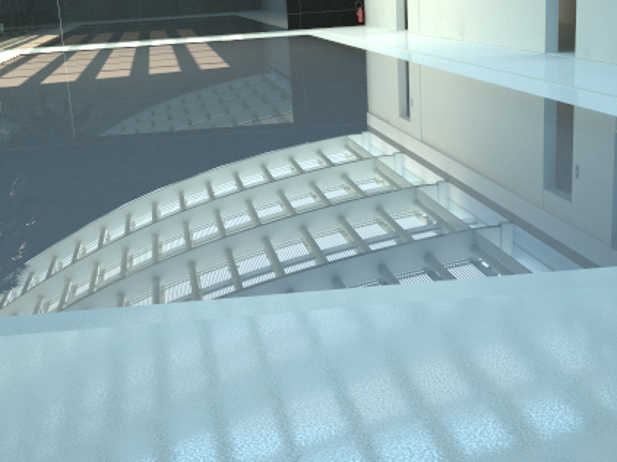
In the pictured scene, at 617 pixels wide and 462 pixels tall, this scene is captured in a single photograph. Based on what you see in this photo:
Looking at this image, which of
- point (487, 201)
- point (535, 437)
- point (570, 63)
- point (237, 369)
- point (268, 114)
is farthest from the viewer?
point (570, 63)

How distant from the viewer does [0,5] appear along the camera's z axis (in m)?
41.4

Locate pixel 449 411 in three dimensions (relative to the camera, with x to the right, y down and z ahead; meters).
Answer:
(0.49, 0.62, 4.42)

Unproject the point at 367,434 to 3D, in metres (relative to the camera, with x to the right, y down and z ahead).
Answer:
(0.20, 0.67, 4.23)

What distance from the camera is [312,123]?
1481 centimetres

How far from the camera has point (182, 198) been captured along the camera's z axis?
9959 mm

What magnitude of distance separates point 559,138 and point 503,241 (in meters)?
4.84

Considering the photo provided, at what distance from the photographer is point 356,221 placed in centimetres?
852

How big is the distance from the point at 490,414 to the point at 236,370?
1.16m

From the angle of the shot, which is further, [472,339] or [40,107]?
[40,107]

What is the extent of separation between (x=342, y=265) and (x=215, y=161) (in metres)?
5.01

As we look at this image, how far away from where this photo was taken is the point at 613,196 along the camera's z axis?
29.1 ft

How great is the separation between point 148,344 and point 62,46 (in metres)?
37.4

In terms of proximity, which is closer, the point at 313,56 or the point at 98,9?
the point at 313,56

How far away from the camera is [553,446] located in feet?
13.2

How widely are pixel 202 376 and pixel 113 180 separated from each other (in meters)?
6.35

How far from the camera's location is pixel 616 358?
494cm

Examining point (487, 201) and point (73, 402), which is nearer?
point (73, 402)

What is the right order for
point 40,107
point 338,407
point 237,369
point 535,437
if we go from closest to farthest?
point 535,437, point 338,407, point 237,369, point 40,107

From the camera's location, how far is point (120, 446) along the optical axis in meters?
4.25

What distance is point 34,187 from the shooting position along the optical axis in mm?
11007

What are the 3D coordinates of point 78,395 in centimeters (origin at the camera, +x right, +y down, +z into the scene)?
(-88, 62, 486)

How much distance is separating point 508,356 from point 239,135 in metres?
9.26
